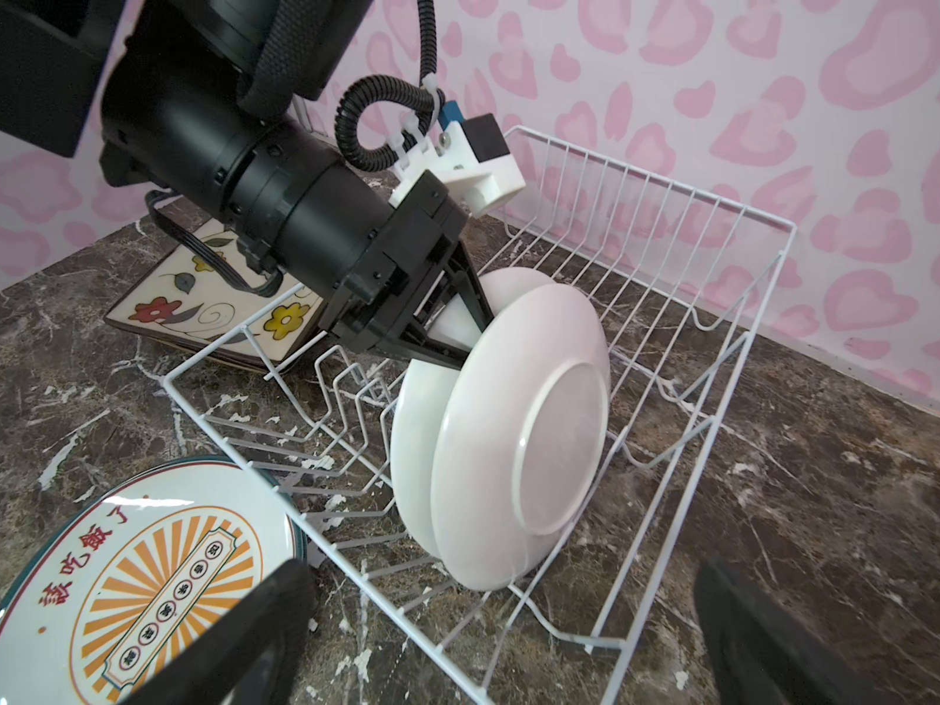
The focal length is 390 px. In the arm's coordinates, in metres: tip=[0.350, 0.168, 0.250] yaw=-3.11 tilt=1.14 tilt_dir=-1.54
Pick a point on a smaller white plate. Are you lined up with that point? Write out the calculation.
Smaller white plate: at (428, 383)
Going straight down, the gripper lands at: (500, 654)
Offset right in the image ≈ -0.041 m
Offset up in the image ≈ 0.102 m
Image right, in the arm's axes = (cos(yaw), sin(yaw)) = (cos(-3.11), sin(-3.11)) = (-1.000, -0.032)
Image up, in the arm's axes = (-sin(yaw), cos(yaw)) = (0.032, -1.000)
Move = offset right × image right + offset up × image up = -0.041 × (-1.000, -0.032) + 0.102 × (0.032, -1.000) = (0.044, -0.101) m
Target = tip + move = (0.350, 0.168) + (0.044, -0.101) = (0.394, 0.067) m
Distance to move = √(0.044² + (-0.101)²) = 0.110 m
Lined up (within 0.02 m)? 0.110 ≥ 0.02, so no
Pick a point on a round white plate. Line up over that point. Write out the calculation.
Round white plate: at (522, 434)
Going straight down, the gripper lands at: (500, 654)
Offset right in the image ≈ 0.011 m
Offset up in the image ≈ 0.085 m
Image right, in the arm's axes = (cos(yaw), sin(yaw)) = (cos(-3.11), sin(-3.11)) = (-1.000, -0.032)
Image up, in the arm's axes = (-sin(yaw), cos(yaw)) = (0.032, -1.000)
Move = offset right × image right + offset up × image up = 0.011 × (-1.000, -0.032) + 0.085 × (0.032, -1.000) = (-0.008, -0.085) m
Target = tip + move = (0.350, 0.168) + (-0.008, -0.085) = (0.342, 0.083) m
Distance to move = √((-0.008)² + (-0.085)²) = 0.085 m
Already lined up (within 0.02 m)? 0.085 ≥ 0.02, so no
